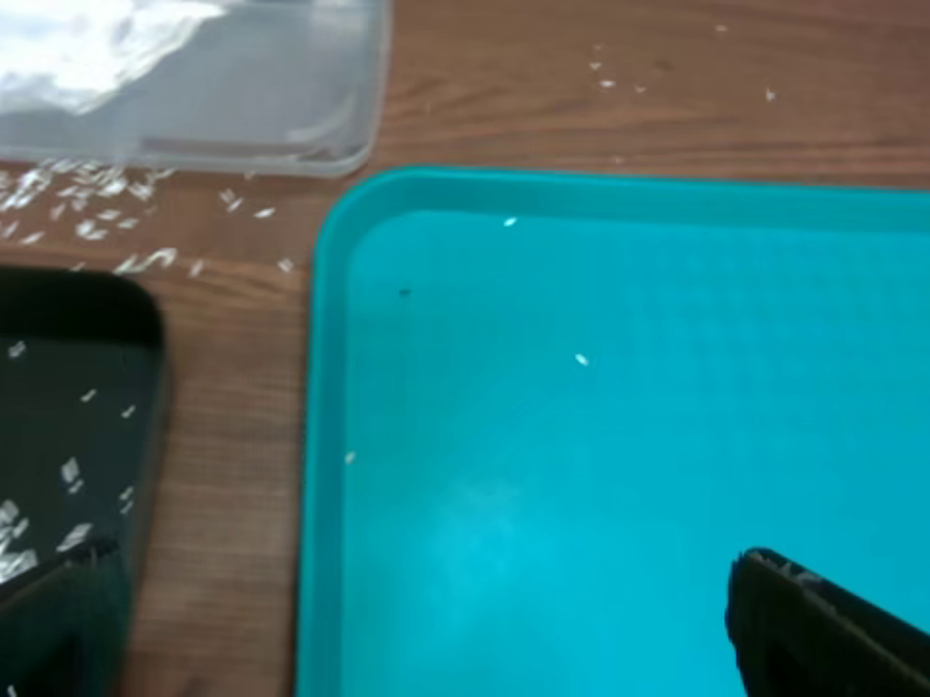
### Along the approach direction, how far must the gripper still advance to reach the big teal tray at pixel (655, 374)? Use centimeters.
16.7

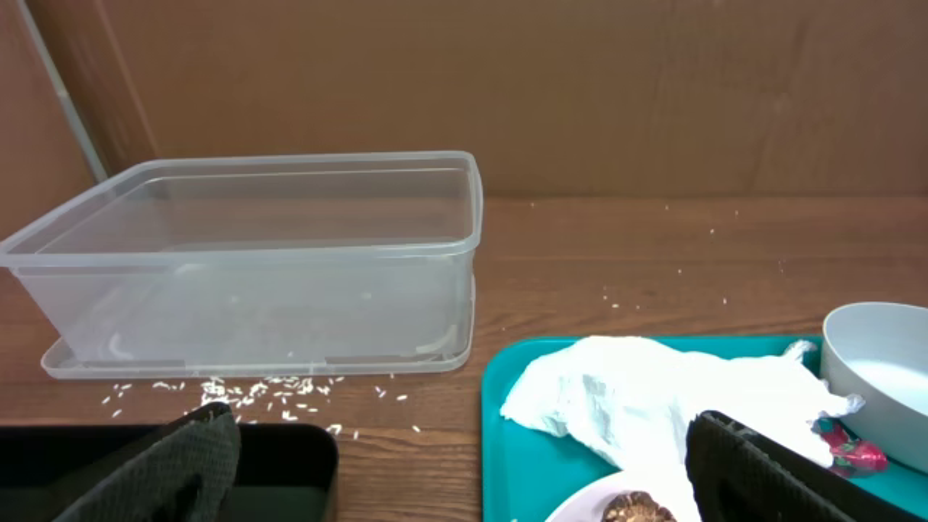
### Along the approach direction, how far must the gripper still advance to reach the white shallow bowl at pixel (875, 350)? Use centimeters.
19.2

